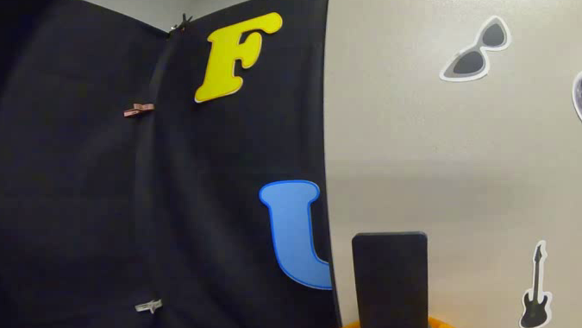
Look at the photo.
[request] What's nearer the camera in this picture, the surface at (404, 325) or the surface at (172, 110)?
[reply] surface at (404, 325)
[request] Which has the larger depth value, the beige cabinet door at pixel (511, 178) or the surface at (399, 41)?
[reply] surface at (399, 41)
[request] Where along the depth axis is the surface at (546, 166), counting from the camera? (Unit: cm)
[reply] 9.6
